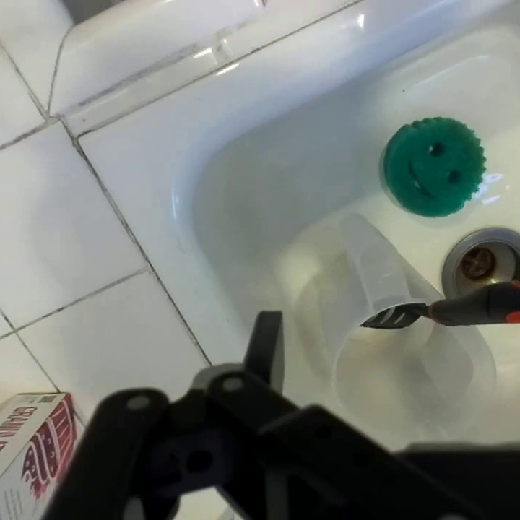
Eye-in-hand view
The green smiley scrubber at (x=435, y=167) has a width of 103 millimetres.
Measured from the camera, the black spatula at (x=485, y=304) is 294 millimetres away.
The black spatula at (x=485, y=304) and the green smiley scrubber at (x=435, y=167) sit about 256 millimetres from each other.
